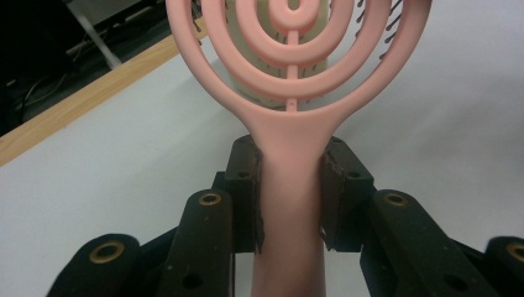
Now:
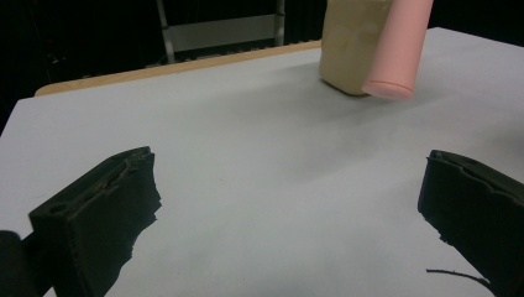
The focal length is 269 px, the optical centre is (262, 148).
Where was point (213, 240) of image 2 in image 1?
out of view
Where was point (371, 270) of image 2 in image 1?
out of view
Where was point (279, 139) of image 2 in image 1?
hidden
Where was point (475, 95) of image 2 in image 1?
[425, 58]
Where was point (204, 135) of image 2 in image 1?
hidden
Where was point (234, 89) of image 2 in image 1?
[133, 141]
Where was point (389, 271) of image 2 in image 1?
out of view
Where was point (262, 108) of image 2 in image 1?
[169, 168]
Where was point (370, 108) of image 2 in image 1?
hidden
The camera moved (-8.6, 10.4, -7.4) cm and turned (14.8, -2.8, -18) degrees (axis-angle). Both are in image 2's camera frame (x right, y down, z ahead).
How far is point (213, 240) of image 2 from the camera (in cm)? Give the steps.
In image 1: out of view, so can't triangulate
Depth by eye ≈ 17.8 cm
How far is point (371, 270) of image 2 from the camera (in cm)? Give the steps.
In image 1: out of view, so can't triangulate
Depth by eye ≈ 16.1 cm
